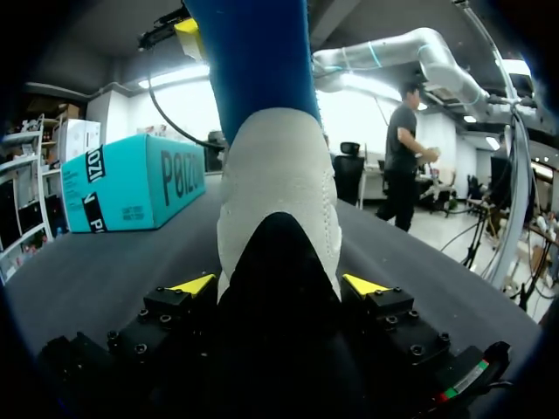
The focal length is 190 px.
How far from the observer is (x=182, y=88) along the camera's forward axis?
243.5cm

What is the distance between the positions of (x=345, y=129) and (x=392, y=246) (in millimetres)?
3550

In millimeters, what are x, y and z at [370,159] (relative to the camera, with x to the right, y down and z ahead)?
(1824, -1101, 3275)

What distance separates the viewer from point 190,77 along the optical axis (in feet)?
7.44

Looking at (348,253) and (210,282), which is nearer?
(210,282)

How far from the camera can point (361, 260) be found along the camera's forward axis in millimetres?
173

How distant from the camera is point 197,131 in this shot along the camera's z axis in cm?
272.8

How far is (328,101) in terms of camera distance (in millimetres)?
2924

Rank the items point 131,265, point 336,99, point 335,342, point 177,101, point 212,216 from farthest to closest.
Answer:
1. point 336,99
2. point 177,101
3. point 212,216
4. point 131,265
5. point 335,342

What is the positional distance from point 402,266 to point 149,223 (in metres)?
0.35

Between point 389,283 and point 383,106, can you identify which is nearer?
point 389,283

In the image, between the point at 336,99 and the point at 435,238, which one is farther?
the point at 336,99

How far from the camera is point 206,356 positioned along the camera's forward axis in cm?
6.8

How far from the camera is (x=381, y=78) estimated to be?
2395mm

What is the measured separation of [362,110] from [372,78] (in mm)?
759

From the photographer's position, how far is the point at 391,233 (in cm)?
24.1

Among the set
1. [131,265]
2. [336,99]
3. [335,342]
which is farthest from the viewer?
[336,99]

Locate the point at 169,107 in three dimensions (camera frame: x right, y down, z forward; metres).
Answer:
(-2.018, -1.936, 2.499)

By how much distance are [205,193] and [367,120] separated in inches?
147.46

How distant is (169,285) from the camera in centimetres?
13.2

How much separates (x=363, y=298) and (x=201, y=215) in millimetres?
328

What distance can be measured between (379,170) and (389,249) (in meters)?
3.33

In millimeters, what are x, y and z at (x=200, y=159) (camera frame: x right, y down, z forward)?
(-261, -180, 548)
